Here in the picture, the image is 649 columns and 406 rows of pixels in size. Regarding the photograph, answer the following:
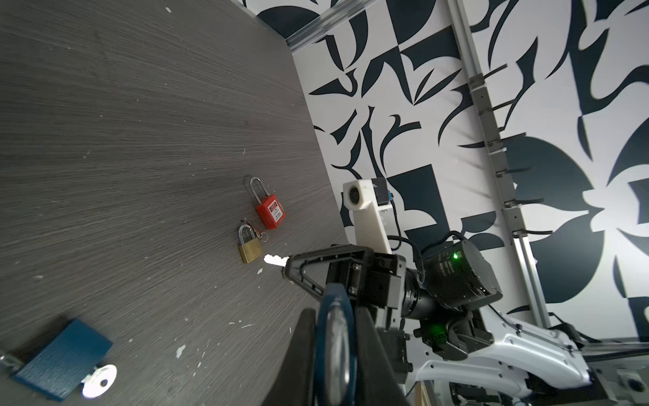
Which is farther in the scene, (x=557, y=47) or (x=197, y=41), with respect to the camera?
(x=557, y=47)

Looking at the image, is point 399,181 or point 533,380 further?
point 399,181

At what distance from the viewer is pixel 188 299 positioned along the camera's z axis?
25.7 cm

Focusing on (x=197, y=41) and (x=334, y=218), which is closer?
(x=197, y=41)

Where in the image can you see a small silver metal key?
[275,261]

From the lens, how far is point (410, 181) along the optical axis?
2.245 ft

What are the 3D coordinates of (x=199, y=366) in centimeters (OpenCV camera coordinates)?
(-14.7, 17.8, 25.1)

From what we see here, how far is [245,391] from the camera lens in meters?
0.29

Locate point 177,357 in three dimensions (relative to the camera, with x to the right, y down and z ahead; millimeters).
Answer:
(-161, 158, 235)

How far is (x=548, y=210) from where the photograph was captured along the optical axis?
573 millimetres

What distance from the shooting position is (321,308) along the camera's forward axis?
0.08 meters

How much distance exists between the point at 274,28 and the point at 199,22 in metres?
0.33

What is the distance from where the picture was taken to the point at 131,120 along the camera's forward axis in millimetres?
250

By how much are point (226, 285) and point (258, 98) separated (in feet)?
1.14

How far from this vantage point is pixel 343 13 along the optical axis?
26.12 inches

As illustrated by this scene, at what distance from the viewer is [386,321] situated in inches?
8.01

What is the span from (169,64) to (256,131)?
16.2cm

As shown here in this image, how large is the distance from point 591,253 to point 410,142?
505 millimetres
